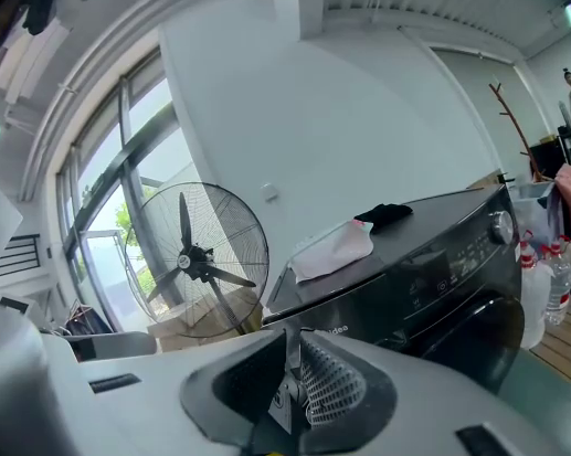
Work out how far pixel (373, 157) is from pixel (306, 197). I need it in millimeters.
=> ~505 millimeters
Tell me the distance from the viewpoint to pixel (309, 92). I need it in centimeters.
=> ~97.6 centimeters
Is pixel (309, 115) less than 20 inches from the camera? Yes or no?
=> no
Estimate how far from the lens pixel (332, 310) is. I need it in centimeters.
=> ~21.1 centimeters
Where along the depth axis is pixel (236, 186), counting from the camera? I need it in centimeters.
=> ~104.5 centimeters
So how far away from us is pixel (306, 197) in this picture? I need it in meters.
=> ~0.995 meters
